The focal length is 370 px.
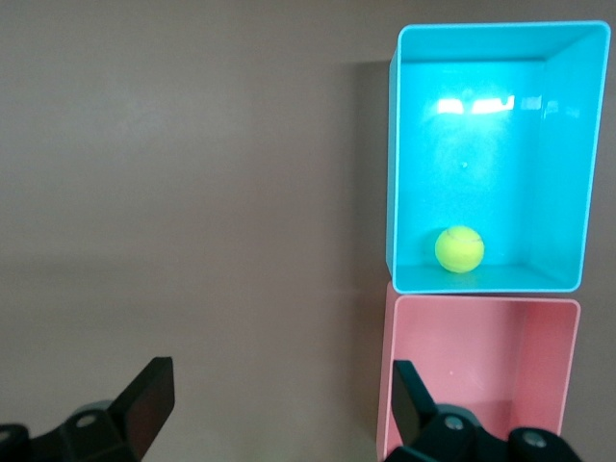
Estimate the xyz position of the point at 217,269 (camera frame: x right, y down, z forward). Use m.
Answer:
(-0.146, 0.058, 0.582)

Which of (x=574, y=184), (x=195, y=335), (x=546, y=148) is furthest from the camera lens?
(x=195, y=335)

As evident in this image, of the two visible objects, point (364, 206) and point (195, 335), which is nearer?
point (364, 206)

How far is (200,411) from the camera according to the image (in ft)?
2.055

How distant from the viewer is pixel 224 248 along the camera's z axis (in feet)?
1.888

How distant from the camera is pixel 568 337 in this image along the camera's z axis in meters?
0.490

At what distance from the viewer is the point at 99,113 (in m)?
0.543

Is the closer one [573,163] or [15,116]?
[573,163]

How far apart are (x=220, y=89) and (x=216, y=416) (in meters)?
0.526

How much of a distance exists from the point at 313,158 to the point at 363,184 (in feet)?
0.274

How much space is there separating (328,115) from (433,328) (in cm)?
36.8

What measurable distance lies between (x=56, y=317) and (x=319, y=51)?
585mm

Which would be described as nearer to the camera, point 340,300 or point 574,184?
point 574,184

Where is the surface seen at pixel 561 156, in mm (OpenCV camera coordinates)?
(338, -102, 496)

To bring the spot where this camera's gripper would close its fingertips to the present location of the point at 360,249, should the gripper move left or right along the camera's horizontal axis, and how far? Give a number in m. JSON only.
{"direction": "right", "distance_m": 0.087}

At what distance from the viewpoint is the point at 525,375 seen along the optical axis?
583mm

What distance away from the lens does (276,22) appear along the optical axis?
0.517 meters

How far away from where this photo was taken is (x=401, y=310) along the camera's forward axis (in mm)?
586

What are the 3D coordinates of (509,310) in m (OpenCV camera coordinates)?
(0.314, 0.123, 0.583)

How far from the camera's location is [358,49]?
0.522 meters

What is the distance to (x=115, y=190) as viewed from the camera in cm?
56.2

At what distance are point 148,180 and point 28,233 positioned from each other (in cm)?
21.3

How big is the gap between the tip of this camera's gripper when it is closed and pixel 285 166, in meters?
0.419

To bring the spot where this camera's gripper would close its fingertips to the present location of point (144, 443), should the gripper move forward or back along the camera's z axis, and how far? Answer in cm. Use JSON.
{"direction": "back", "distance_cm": 4.0}

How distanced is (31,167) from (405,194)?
1.860 ft

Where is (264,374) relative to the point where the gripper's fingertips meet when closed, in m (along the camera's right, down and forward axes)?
(-0.065, 0.175, 0.448)

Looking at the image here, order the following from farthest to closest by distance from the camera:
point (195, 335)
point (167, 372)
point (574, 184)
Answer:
point (195, 335)
point (574, 184)
point (167, 372)
